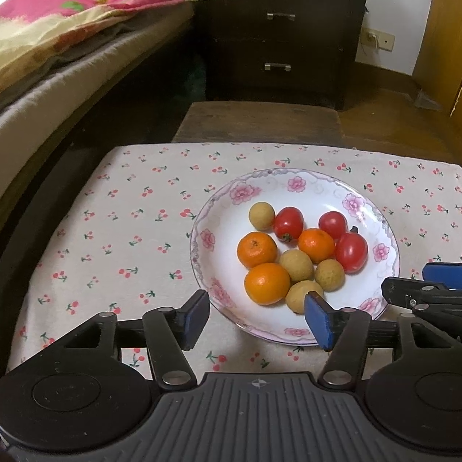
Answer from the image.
Comparing the white flowered plate and the outer orange at (266, 283), the more distant object is the white flowered plate.
A grasp on the outer orange at (266, 283) requires a jaw opening of about 3.5cm.
